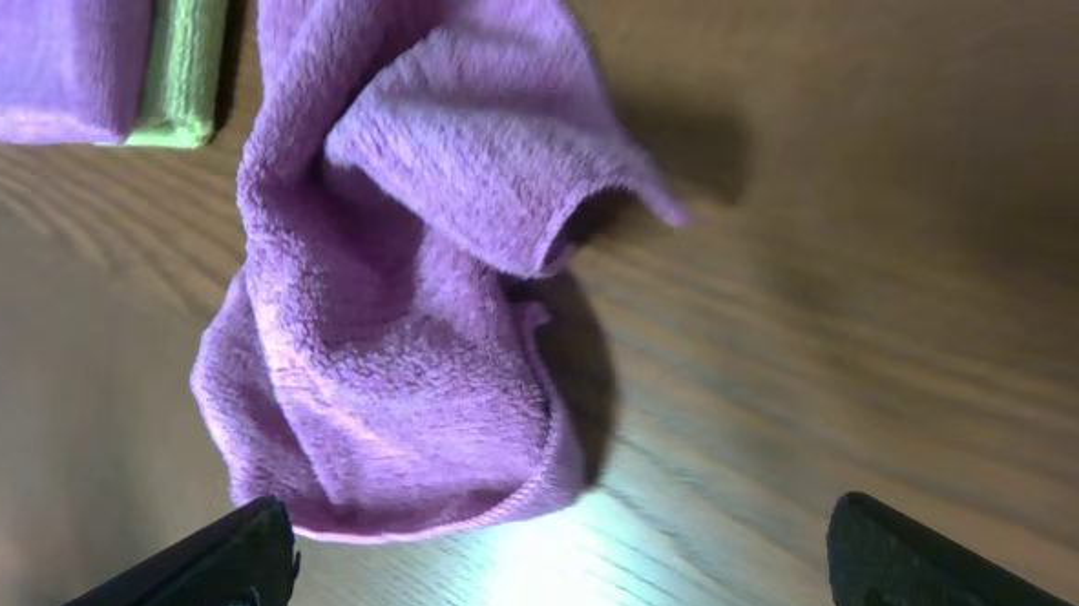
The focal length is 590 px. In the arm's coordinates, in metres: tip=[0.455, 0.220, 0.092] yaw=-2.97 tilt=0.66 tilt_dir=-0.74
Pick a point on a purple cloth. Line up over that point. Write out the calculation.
Purple cloth: pixel (437, 139)
Spot straight below the gripper: (690, 460)
Offset right in the image ≈ -0.058 m
Offset up in the image ≈ 0.092 m
Image right, in the arm's axes = (cos(yaw), sin(yaw)) = (cos(-2.97), sin(-2.97)) = (-0.985, -0.171)
Image up, in the arm's axes = (-sin(yaw), cos(yaw)) = (0.171, -0.985)
Move = offset right · image right + offset up · image up = -0.058 · (-0.985, -0.171) + 0.092 · (0.171, -0.985) = (0.073, -0.081) m
Goal = tip + move = (0.455, 0.220) + (0.073, -0.081) = (0.528, 0.139) m
Distance to move = √(0.073² + (-0.081)²) = 0.109 m
Lined up already (within 0.02 m)? 0.109 ≥ 0.02, so no
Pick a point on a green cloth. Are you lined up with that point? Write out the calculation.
Green cloth: pixel (178, 103)
Spot straight below the gripper: (690, 460)
Offset right in the image ≈ -0.230 m
Offset up in the image ≈ 0.150 m
Image right, in the arm's axes = (cos(yaw), sin(yaw)) = (cos(-2.97), sin(-2.97)) = (-0.985, -0.171)
Image up, in the arm's axes = (-sin(yaw), cos(yaw)) = (0.171, -0.985)
Move = offset right · image right + offset up · image up = -0.230 · (-0.985, -0.171) + 0.150 · (0.171, -0.985) = (0.252, -0.108) m
Goal = tip + move = (0.455, 0.220) + (0.252, -0.108) = (0.707, 0.112) m
Distance to move = √(0.252² + (-0.108)²) = 0.274 m
Lined up (within 0.02 m)? 0.274 ≥ 0.02, so no
